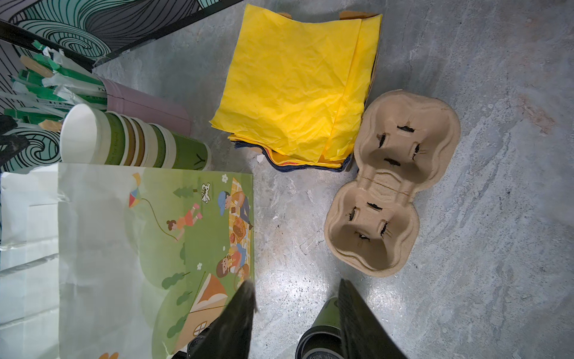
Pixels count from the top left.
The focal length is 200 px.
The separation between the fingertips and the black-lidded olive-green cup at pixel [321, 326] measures 0.196 m.
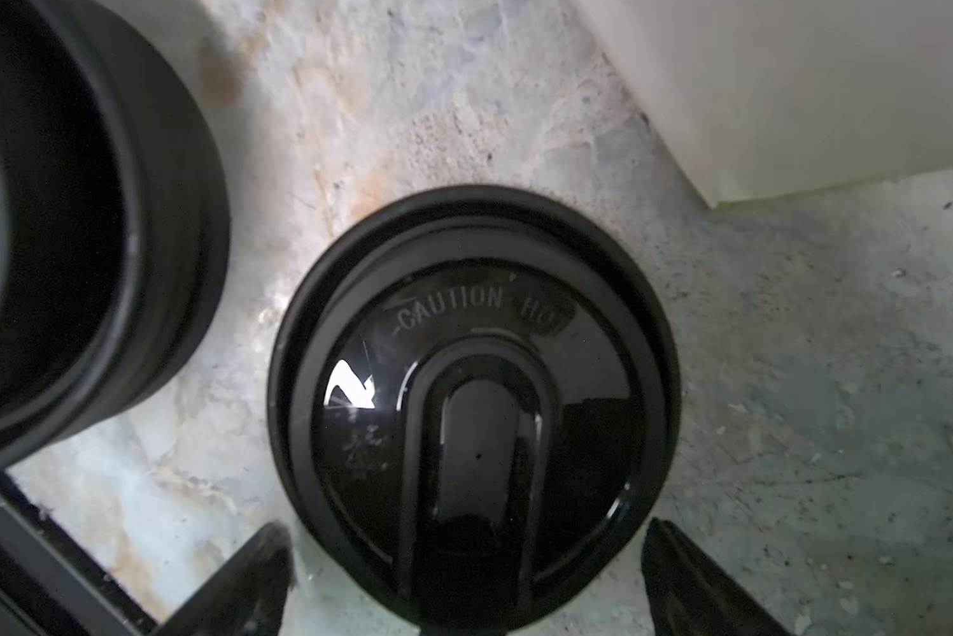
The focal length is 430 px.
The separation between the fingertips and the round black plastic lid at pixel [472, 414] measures 0.033 m.
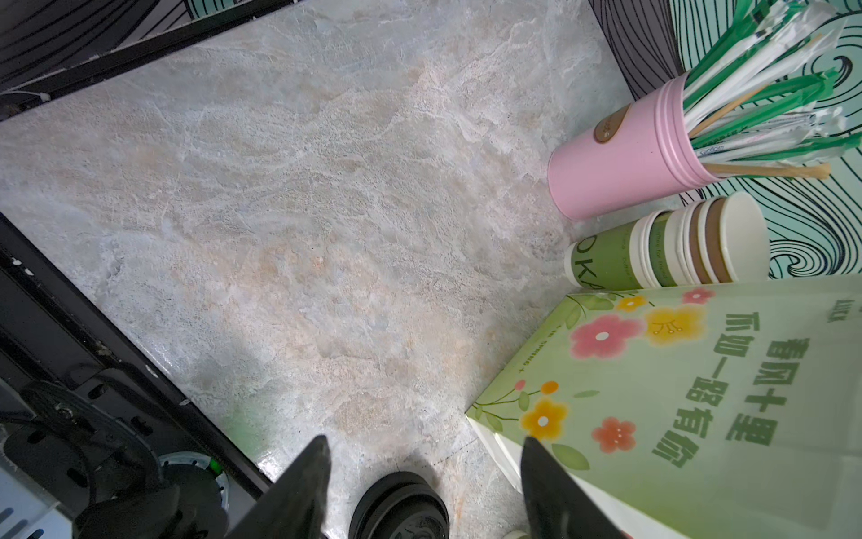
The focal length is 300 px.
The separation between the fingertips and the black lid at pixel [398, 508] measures 0.224 m.
